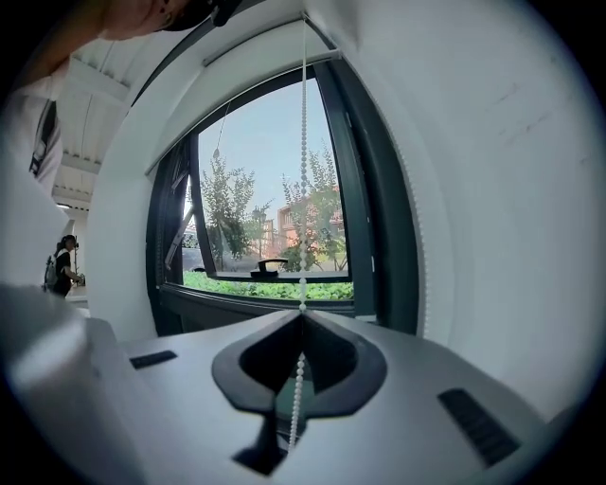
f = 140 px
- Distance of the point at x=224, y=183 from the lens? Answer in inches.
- I'd estimate 21.0 in.
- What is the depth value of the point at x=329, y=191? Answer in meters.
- Estimated at 0.417 m.
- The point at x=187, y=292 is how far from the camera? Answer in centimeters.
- I'd estimate 33.0 cm.
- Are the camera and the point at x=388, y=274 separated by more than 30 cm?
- No
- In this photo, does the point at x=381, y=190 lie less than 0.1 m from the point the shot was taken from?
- No
